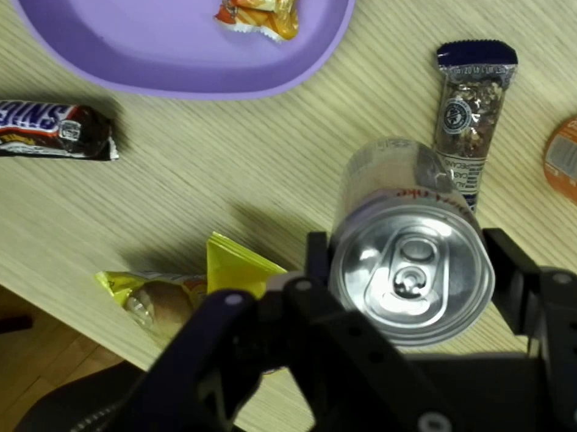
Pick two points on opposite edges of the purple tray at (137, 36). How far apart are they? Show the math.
Physical span ≈ 15.7 cm
Edge pixels: (44, 46), (336, 46)
Span in pixels = 336 - 44 = 292 px
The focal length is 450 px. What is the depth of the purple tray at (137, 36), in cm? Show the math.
Distance = focal length * physical span / span in pixels = 450 * 15.7 / 292 = 24.2 cm
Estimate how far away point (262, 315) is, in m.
0.117
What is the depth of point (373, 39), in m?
0.263
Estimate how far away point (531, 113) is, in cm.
27.7
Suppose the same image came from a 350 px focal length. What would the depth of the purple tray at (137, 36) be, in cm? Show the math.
Distance = focal length * physical span / span in pixels = 350 * 15.7 / 292 = 18.8 cm
